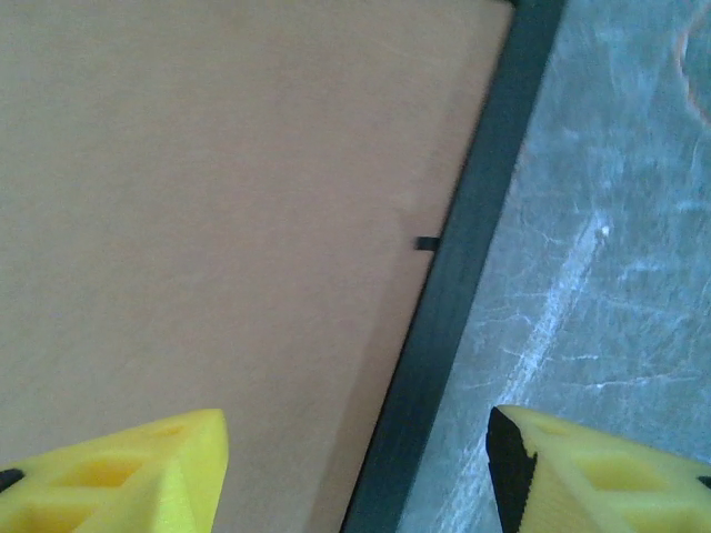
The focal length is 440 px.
camera to the spot at 479,382 distance pls
A rough figure will do. Answer in a sentence.
Answer:
It's 15 cm away.
In the actual world, the spot at 212,385 is how far from the spot at 649,365? A rough figure will do. Tell me briefly.
Answer:
About 15 cm.
I'd like the distance from the camera to the spot at 46,185. A rough figure will do. Tell me briefly.
Answer:
About 16 cm.
